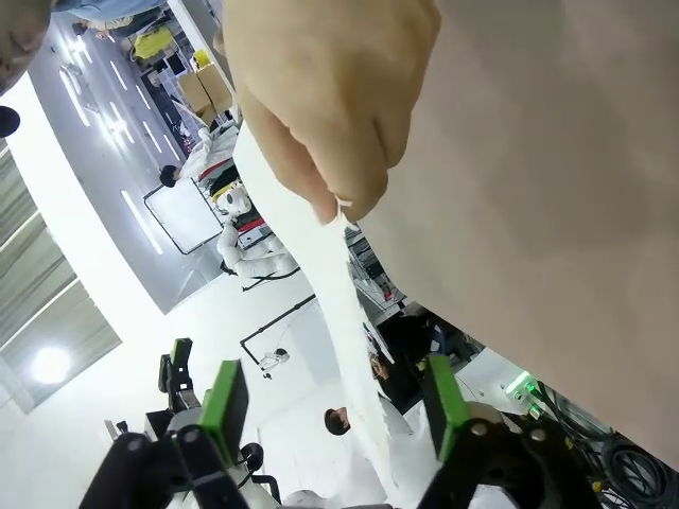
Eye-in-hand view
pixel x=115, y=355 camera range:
373.2 centimeters
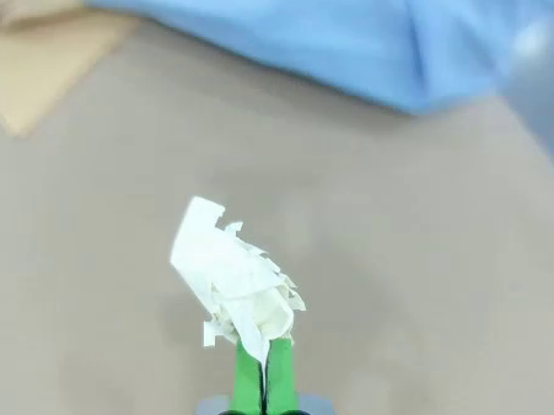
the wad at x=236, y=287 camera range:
12.6 centimeters
